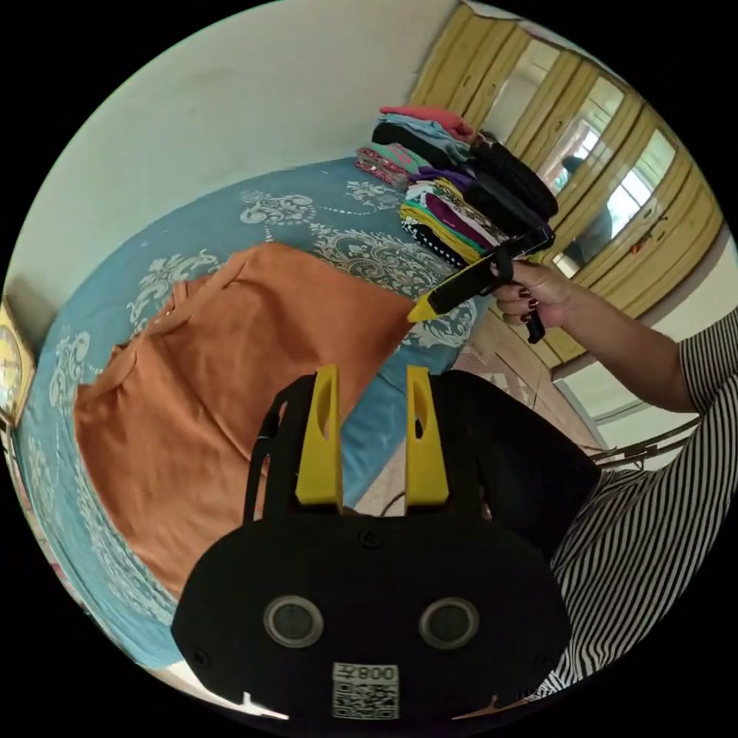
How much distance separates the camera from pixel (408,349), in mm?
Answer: 515 millimeters
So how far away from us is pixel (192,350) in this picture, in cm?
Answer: 33.4 centimeters
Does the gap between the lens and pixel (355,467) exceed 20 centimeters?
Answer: Yes
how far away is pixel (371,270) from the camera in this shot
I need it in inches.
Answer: 23.9 inches
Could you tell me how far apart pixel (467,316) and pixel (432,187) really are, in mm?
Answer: 496 millimeters
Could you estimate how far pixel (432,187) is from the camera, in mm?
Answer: 579 millimeters
